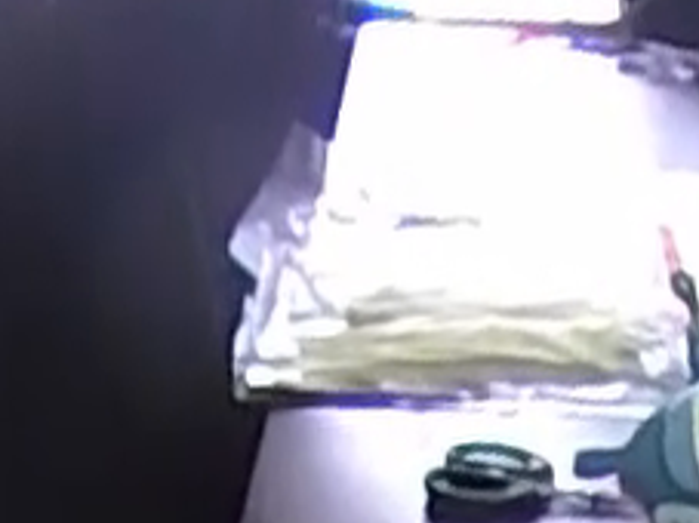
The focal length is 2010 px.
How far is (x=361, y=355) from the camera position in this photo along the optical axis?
3.708ft

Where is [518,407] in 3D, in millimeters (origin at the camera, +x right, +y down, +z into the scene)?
(90, 78, 1066)

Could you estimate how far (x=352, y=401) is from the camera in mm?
1044

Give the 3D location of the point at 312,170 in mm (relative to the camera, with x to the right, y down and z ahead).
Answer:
(-24, -61, 1367)

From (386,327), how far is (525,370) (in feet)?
0.283

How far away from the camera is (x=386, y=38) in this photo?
193.9 centimetres

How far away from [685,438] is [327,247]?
0.527m

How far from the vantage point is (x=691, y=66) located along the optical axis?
1756 mm

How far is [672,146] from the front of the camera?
1791 millimetres

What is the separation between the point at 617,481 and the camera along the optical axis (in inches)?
35.73

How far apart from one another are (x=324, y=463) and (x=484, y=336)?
12.5cm

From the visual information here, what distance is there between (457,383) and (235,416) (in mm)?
120

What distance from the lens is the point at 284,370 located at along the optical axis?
1.098m

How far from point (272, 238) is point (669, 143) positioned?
568mm

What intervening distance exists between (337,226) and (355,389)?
1.080 ft

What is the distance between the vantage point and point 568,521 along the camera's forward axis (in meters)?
0.928

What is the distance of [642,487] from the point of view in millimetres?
895

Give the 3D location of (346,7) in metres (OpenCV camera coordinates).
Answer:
(-0.002, -0.245, 1.947)
